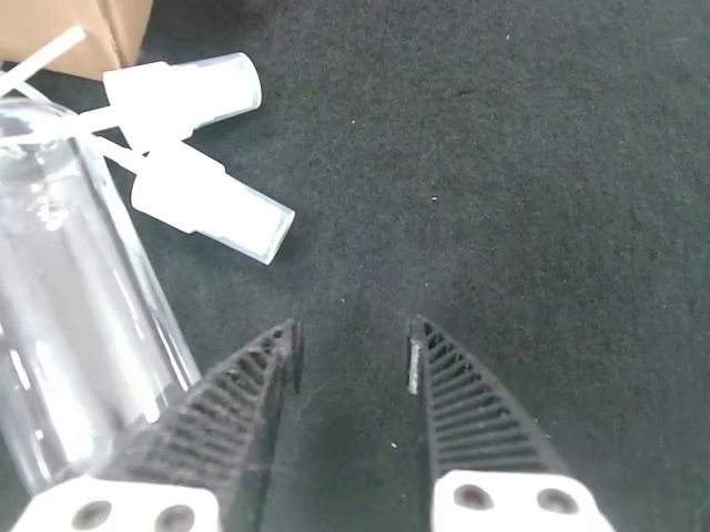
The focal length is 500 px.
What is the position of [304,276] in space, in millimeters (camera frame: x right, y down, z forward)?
(-15, 5, 163)

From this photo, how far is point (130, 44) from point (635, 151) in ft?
0.62

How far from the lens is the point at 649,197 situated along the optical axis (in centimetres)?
19.9

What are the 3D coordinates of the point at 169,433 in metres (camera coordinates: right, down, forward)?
(-0.032, 0.031, 0.090)

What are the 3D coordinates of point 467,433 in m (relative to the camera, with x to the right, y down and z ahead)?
(0.022, 0.032, 0.093)

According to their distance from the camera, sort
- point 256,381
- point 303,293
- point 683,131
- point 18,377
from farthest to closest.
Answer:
point 683,131 → point 303,293 → point 18,377 → point 256,381

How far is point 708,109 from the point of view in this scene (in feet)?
0.71

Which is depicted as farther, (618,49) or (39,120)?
(618,49)

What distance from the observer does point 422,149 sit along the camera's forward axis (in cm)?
18.2

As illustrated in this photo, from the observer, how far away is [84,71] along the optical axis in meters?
0.15

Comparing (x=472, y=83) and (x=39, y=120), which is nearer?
(x=39, y=120)

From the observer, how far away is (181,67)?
0.16 m

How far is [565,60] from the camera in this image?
0.20 metres

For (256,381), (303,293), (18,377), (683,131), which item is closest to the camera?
(256,381)

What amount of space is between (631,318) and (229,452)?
6.26 inches

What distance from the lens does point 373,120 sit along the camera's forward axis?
0.18 metres

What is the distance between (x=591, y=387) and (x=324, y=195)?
0.11 metres

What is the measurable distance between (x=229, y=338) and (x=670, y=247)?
0.17m

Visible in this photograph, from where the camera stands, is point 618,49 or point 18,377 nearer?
point 18,377

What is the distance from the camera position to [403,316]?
167mm

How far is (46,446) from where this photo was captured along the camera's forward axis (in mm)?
131

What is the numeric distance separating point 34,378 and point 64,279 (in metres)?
0.03

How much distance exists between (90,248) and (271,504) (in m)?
0.09
